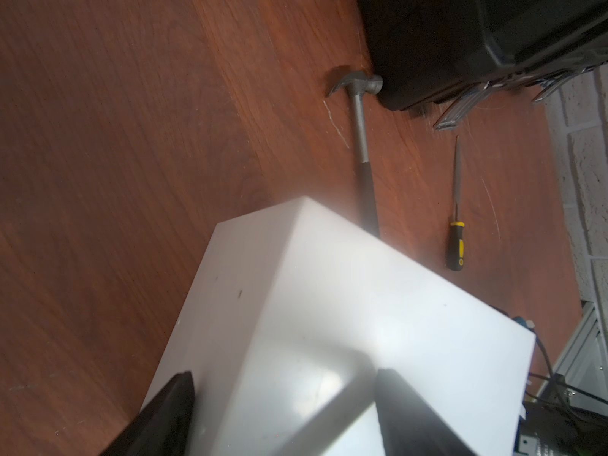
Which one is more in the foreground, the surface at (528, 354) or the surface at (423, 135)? the surface at (528, 354)
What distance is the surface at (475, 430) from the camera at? approximately 12.0 cm
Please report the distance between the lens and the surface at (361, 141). approximately 27.7 cm
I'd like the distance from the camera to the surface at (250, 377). approximately 7.9 cm
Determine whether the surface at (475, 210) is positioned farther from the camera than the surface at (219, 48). yes
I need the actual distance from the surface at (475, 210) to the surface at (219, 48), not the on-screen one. approximately 37.4 cm
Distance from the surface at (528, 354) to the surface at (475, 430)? approximately 4.8 cm
